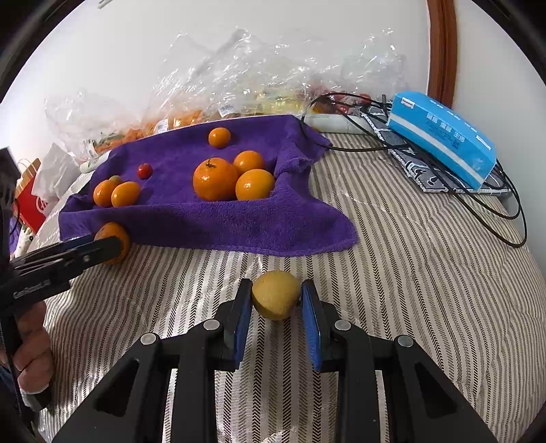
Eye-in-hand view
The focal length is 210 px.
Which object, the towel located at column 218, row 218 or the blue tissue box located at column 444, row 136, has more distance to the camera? blue tissue box
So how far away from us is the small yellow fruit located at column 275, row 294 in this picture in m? 0.104
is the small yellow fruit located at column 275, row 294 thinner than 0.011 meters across no
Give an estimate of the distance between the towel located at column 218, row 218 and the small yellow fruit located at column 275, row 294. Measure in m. 0.071
